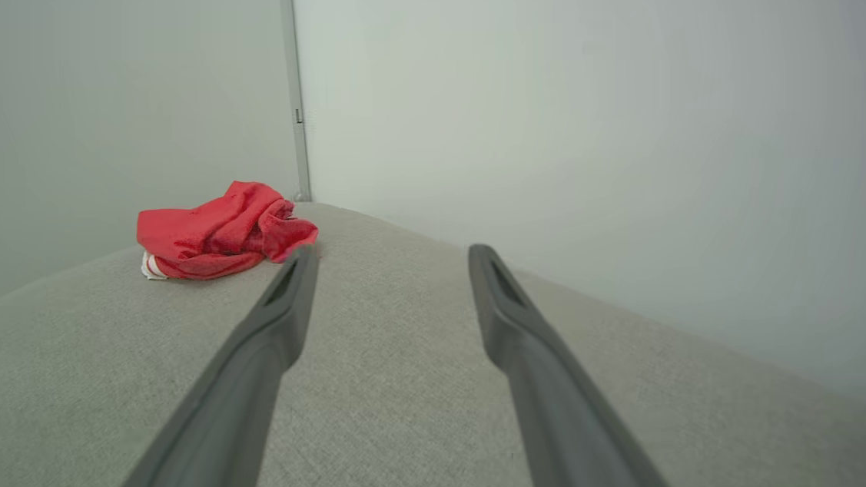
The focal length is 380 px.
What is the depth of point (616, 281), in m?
0.55
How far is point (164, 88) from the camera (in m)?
0.72
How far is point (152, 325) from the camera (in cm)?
33.5
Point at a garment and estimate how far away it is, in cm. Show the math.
Position in the image: (221, 231)
Edge pixels: (145, 249), (292, 214)
Span in pixels = √((292 - 145)² + (249 - 214)²) = 151 px
Physical span ≈ 16.4 cm
Distance from the camera = focal length · physical span / span in pixels = 380 · 16.4 / 151 = 41.3 cm
